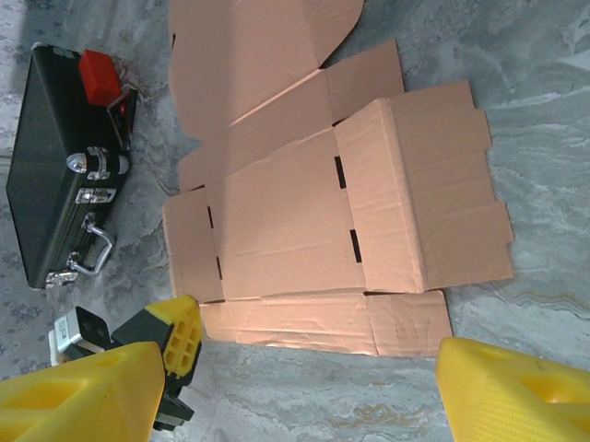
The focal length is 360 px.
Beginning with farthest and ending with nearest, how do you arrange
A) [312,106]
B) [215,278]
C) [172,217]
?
[172,217] → [215,278] → [312,106]

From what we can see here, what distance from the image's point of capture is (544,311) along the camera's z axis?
0.522ft

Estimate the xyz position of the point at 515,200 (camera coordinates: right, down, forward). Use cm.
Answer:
(10.1, -1.0, 16.4)

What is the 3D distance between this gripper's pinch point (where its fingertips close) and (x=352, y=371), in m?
0.16

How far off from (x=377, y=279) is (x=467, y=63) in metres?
0.12

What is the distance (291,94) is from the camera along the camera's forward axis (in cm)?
24.1

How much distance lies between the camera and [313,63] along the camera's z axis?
0.23 meters

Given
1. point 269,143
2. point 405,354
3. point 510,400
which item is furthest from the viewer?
point 269,143

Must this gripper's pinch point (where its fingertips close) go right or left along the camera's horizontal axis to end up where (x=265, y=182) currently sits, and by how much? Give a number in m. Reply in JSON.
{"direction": "left", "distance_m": 0.024}

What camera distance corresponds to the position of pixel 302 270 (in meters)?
0.24

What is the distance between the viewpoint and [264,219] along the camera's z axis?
0.27 m

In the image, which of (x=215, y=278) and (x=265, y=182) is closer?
(x=265, y=182)

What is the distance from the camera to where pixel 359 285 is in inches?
8.33

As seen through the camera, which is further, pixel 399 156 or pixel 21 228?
pixel 21 228

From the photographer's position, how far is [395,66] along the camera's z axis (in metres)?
0.20

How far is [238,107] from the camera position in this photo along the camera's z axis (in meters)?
0.28

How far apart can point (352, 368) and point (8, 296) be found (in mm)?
793

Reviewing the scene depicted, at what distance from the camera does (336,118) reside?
217 mm

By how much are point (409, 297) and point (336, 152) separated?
0.306 feet

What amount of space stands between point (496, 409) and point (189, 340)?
278mm

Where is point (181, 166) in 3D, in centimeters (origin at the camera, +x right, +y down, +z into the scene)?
(-11.3, -5.4, 35.2)

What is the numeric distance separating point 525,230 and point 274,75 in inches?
7.16

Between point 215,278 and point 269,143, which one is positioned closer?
point 269,143

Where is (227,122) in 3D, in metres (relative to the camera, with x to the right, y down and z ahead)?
(-0.056, -0.081, 0.292)

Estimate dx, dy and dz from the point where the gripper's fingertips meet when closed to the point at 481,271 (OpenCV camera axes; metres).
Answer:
(0.086, -0.012, 0.074)

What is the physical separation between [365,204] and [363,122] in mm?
44

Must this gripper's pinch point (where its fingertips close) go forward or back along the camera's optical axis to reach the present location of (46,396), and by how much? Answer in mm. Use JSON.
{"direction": "back", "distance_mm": 22}
